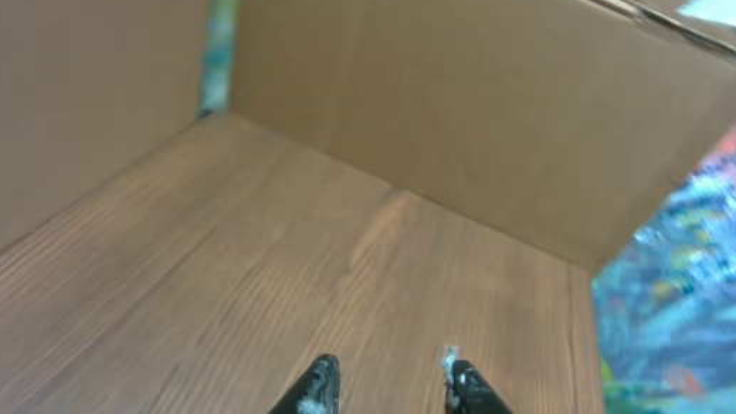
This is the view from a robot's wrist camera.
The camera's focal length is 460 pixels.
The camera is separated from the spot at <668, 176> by 71.8 cm.
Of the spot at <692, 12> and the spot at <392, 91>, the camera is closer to the spot at <692, 12>.
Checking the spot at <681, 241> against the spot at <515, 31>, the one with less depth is the spot at <515, 31>.
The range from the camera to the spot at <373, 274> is 71.1 cm.
